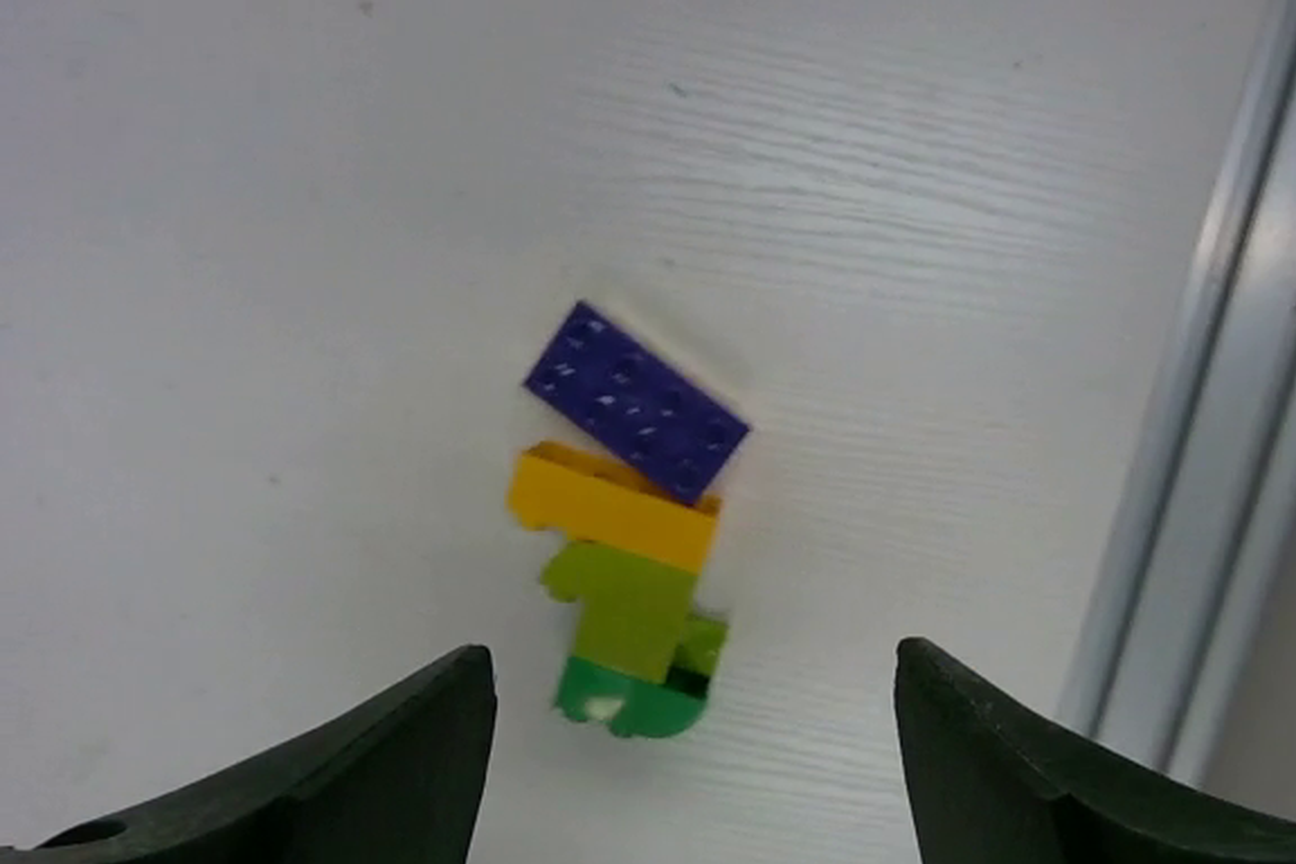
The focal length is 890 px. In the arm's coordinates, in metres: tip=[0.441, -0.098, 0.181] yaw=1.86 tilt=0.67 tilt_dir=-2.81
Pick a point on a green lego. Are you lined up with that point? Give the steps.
Green lego: at (637, 597)
Going straight down, the gripper lands at: (724, 524)
Gap right in the picture ≈ -0.026 m
Gap up in the picture ≈ -0.021 m
Picture right, in the arm's axes = (cos(yaw), sin(yaw)) = (cos(1.86), sin(1.86)) = (-0.285, 0.958)
Picture up, in the arm's axes = (-sin(yaw), cos(yaw)) = (-0.958, -0.285)
Move = gap right × picture right + gap up × picture up = -0.026 × (-0.285, 0.958) + (-0.021) × (-0.958, -0.285) = (0.028, -0.019) m
Target = tip + move = (0.441, -0.098) + (0.028, -0.019) = (0.469, -0.117) m
Distance to move = √(0.028² + (-0.019)²) = 0.034 m
Lined up (within 0.02 m)? 0.034 ≥ 0.02, so no
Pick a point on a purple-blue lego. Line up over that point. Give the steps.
Purple-blue lego: at (597, 376)
Going straight down, the gripper lands at: (724, 524)
Gap right in the picture ≈ -0.037 m
Gap up in the picture ≈ 0.045 m
Picture right, in the arm's axes = (cos(yaw), sin(yaw)) = (cos(1.86), sin(1.86)) = (-0.285, 0.958)
Picture up, in the arm's axes = (-sin(yaw), cos(yaw)) = (-0.958, -0.285)
Move = gap right × picture right + gap up × picture up = -0.037 × (-0.285, 0.958) + 0.045 × (-0.958, -0.285) = (-0.033, -0.048) m
Target = tip + move = (0.441, -0.098) + (-0.033, -0.048) = (0.408, -0.146) m
Distance to move = √((-0.033)² + (-0.048)²) = 0.058 m
Lined up to begin with (within 0.02 m)? 0.058 ≥ 0.02, so no
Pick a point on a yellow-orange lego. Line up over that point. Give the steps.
Yellow-orange lego: at (588, 496)
Going straight down, the gripper lands at: (724, 524)
Gap right in the picture ≈ -0.041 m
Gap up in the picture ≈ 0.010 m
Picture right, in the arm's axes = (cos(yaw), sin(yaw)) = (cos(1.86), sin(1.86)) = (-0.285, 0.958)
Picture up, in the arm's axes = (-sin(yaw), cos(yaw)) = (-0.958, -0.285)
Move = gap right × picture right + gap up × picture up = -0.041 × (-0.285, 0.958) + 0.010 × (-0.958, -0.285) = (0.002, -0.042) m
Target = tip + move = (0.441, -0.098) + (0.002, -0.042) = (0.443, -0.140) m
Distance to move = √(0.002² + (-0.042)²) = 0.042 m
Lined up to begin with (within 0.02 m)? 0.042 ≥ 0.02, so no
